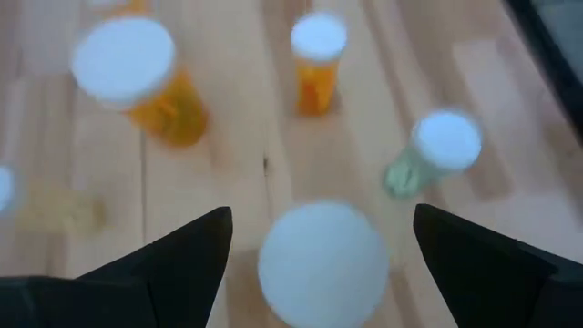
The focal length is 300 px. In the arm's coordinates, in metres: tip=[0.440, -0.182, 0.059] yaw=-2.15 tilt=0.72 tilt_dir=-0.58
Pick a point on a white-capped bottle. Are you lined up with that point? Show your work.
White-capped bottle: at (322, 262)
Spot straight below the gripper: (321, 218)
Error right in the picture ≈ 0.000 m
Error up in the picture ≈ -0.016 m
Picture right, in the arm's axes = (cos(yaw), sin(yaw)) = (cos(-2.15), sin(-2.15)) = (-0.547, -0.837)
Picture up, in the arm's axes = (-sin(yaw), cos(yaw)) = (0.837, -0.547)
Move = error right · picture right + error up · picture up = 0.000 · (-0.547, -0.837) + (-0.016) · (0.837, -0.547) = (-0.013, 0.009) m
Goal = tip + move = (0.440, -0.182) + (-0.013, 0.009) = (0.427, -0.173) m
Length of the move = √((-0.013)² + 0.009²) = 0.016 m
Lined up (within 0.02 m)? 0.016 < 0.02, so yes
